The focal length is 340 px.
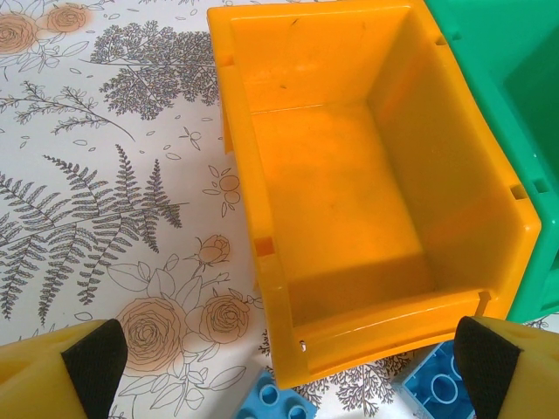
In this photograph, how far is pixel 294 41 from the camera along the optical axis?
0.200 meters

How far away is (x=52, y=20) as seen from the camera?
25.2 centimetres

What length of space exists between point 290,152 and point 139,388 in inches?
6.41

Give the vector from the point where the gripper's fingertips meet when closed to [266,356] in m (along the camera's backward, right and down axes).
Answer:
(-0.091, -0.010, 0.046)

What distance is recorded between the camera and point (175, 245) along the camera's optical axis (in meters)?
0.201

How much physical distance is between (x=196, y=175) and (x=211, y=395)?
5.03 inches

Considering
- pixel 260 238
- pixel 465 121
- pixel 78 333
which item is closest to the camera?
pixel 78 333

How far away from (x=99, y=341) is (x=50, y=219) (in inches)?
5.92

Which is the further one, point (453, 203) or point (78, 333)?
point (453, 203)

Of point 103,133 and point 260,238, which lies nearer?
point 260,238

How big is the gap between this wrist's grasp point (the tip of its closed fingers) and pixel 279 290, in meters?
0.032

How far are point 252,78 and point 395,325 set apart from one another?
0.165m

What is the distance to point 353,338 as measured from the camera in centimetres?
14.8

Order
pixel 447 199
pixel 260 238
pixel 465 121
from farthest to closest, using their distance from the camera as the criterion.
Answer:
pixel 447 199 > pixel 465 121 > pixel 260 238

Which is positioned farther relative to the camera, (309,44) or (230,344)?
(309,44)

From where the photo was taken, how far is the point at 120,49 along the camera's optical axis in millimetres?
249

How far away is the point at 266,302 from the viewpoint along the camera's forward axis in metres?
0.127

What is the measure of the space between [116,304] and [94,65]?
171mm

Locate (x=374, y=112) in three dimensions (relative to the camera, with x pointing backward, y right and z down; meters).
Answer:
(-0.247, 0.067, -0.071)

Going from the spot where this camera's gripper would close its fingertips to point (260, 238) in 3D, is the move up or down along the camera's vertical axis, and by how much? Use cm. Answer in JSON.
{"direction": "up", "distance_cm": 2.4}

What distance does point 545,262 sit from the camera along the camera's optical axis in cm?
15.4

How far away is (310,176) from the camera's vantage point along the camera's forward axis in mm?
225

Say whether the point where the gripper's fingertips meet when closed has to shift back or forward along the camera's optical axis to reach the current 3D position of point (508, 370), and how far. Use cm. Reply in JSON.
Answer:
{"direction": "back", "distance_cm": 2.1}

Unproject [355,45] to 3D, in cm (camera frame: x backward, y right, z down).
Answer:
(-21.4, 4.6, -10.4)

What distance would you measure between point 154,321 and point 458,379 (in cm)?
16.2

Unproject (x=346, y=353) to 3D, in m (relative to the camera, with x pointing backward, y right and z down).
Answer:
(-0.147, 0.028, 0.063)

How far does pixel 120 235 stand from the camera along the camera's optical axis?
0.200m
